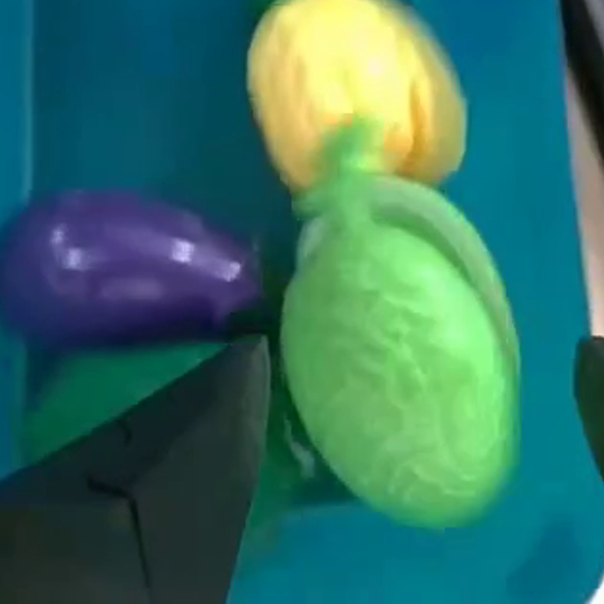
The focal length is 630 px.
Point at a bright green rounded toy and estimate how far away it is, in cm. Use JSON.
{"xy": [397, 332], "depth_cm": 10.7}
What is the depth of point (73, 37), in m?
0.165
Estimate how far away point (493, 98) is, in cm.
14.5
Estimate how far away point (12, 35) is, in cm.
15.6
